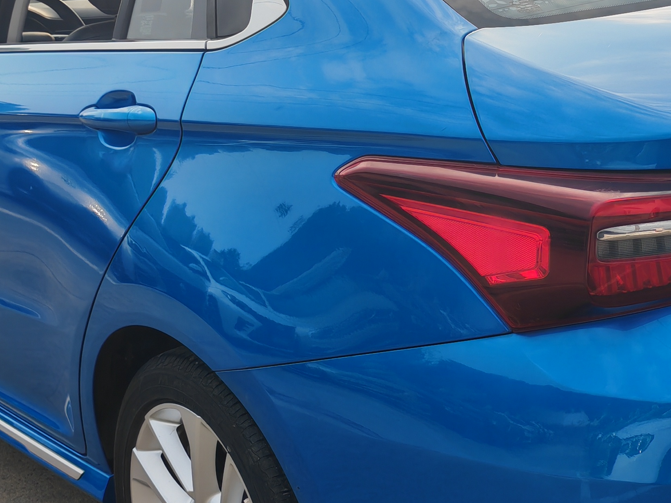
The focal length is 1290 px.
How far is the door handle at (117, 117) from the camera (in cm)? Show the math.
Edge pixels: (80, 119), (156, 119)
Actual span ~ 11.3 cm
Apparent span = 156 - 80 = 76 px
Distance from the camera = focal length * actual span / apparent span = 1290 * 11.3 / 76 = 191.8 cm
